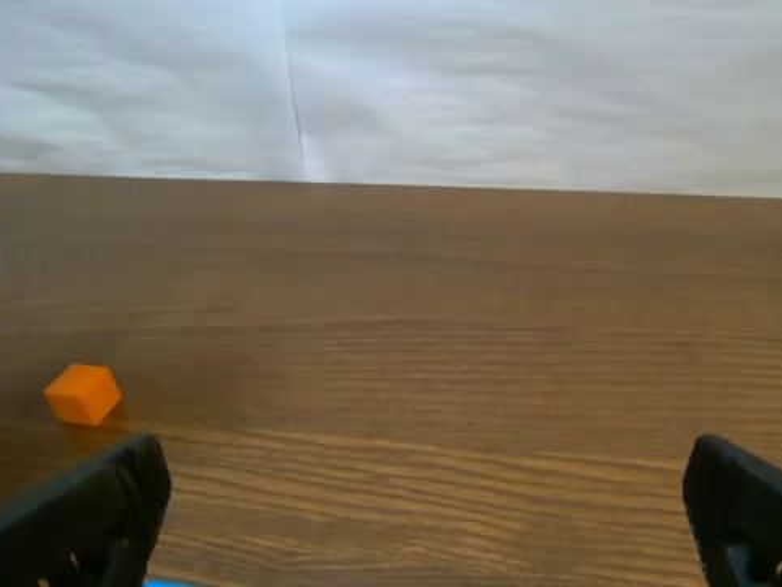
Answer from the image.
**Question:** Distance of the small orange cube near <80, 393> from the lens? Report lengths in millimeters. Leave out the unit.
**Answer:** 322

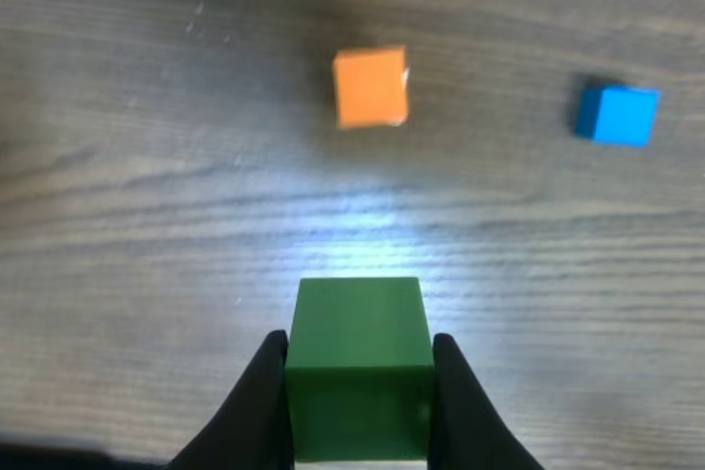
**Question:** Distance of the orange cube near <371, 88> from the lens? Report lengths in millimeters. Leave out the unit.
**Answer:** 198

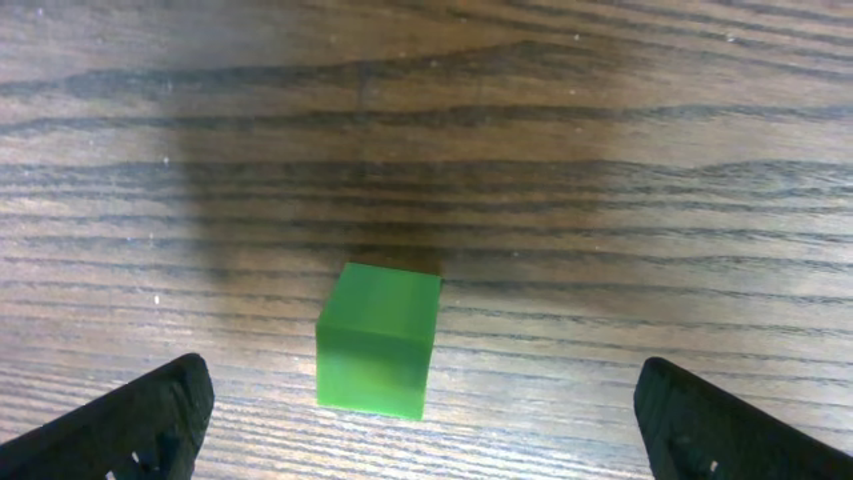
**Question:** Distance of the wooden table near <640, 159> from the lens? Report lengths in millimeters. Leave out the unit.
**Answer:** 97

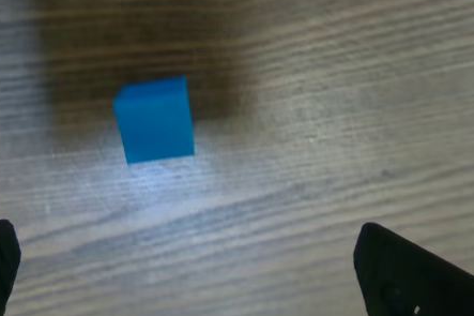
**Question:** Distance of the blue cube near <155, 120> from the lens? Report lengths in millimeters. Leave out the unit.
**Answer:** 125

